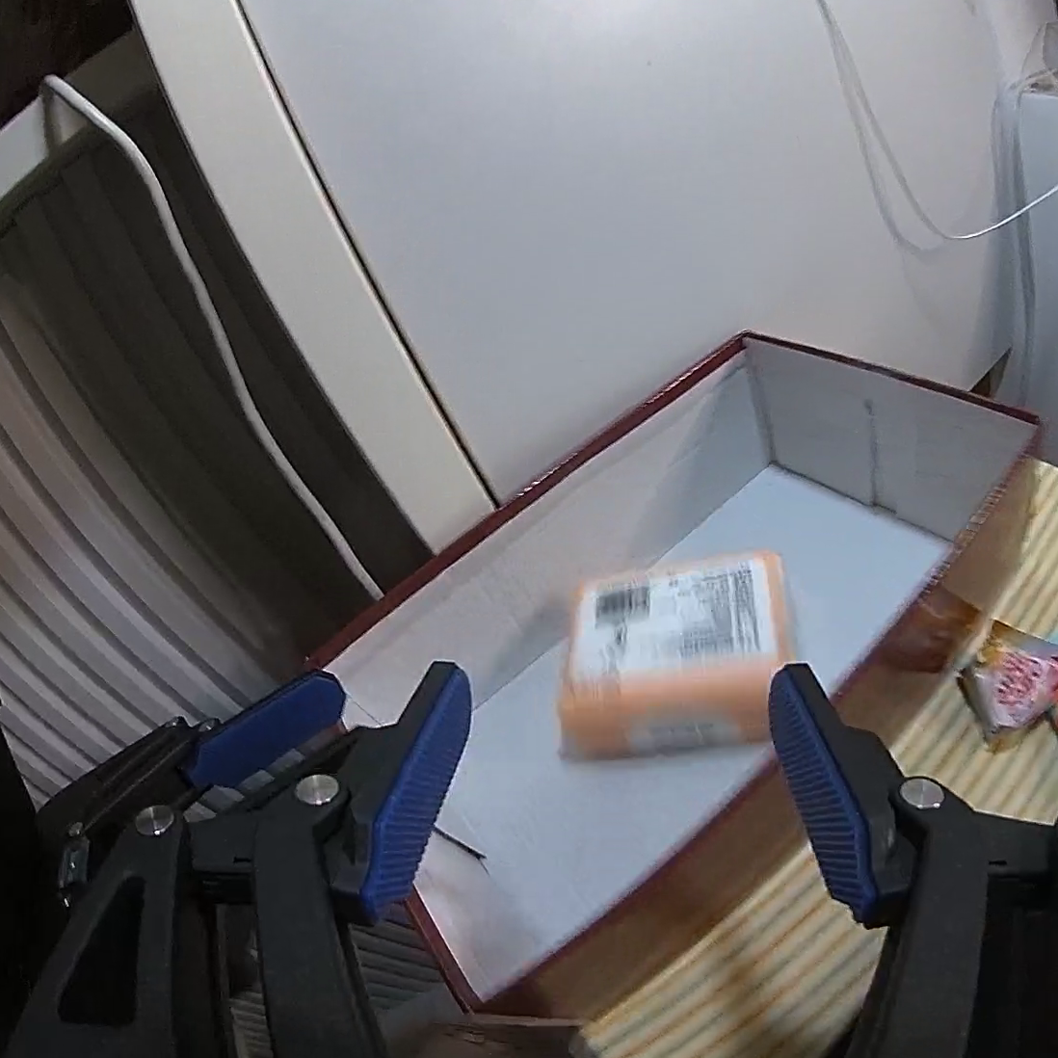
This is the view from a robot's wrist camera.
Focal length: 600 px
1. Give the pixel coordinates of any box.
(x=538, y=497)
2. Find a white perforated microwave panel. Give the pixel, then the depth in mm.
I don't see a white perforated microwave panel.
